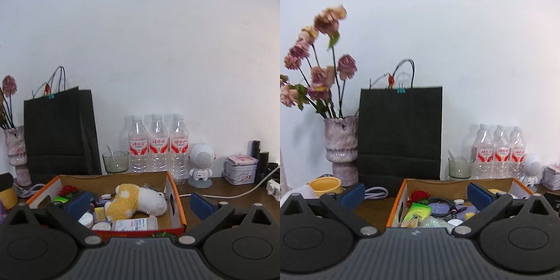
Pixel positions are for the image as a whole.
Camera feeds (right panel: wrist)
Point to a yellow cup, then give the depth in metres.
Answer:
[326, 185], 0.386 metres

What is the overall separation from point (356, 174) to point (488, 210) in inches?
20.64

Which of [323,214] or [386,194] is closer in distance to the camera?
[323,214]

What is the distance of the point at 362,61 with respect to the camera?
0.55 metres

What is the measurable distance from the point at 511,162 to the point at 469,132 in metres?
0.18

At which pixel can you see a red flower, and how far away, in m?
(418, 195), 0.404 m

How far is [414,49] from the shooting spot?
518mm

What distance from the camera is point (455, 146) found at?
21.98 inches

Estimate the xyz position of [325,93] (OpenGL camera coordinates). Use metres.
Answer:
(-0.272, 0.136, -0.393)

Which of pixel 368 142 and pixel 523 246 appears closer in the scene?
pixel 523 246

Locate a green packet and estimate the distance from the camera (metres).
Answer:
[417, 212], 0.339 metres

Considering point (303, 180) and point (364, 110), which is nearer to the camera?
point (364, 110)

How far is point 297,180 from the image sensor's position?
0.68 metres

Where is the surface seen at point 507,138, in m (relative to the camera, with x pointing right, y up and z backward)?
(0.304, 0.005, -0.501)

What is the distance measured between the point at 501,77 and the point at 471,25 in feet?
0.76

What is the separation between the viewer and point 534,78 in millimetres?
476

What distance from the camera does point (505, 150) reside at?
0.48 meters

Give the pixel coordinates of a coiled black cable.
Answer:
(442,208)

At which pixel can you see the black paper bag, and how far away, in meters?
[400,133], 0.459 meters

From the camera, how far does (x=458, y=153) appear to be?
561 mm

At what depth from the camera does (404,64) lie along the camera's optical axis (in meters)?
0.51

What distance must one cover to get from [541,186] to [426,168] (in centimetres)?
49.5
